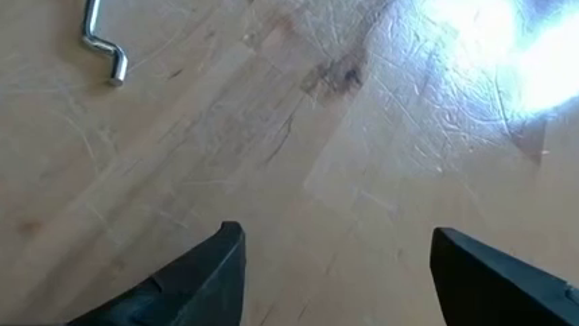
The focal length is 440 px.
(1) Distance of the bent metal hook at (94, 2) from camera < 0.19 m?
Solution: yep
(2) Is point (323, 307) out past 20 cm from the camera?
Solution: nope
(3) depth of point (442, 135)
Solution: approximately 17.1 cm
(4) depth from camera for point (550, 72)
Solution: approximately 23.7 cm
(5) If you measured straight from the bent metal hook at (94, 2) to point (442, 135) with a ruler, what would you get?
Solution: approximately 13.0 cm
